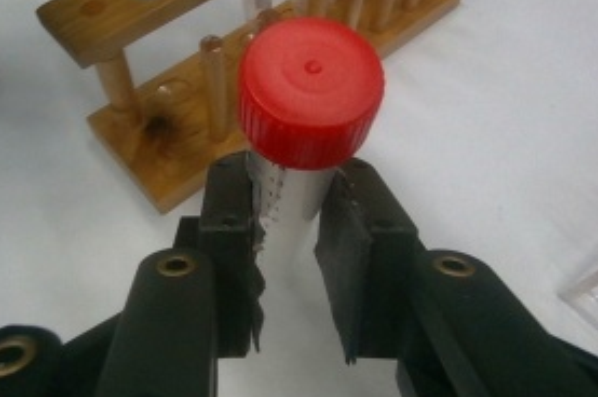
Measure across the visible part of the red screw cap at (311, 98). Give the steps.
Actual size ≈ 1.9 cm
Edge pixels: (311, 18), (311, 169)
Size in pixels = 169 - 18 = 151 px
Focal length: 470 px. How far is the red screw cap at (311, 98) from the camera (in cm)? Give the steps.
Depth = focal length * actual size / size in pixels = 470 * 1.9 / 151 = 5.9 cm
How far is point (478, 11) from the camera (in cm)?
30.8
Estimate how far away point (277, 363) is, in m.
0.189
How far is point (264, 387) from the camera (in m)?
0.184
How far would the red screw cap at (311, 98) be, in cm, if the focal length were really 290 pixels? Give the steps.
Depth = focal length * actual size / size in pixels = 290 * 1.9 / 151 = 3.6 cm
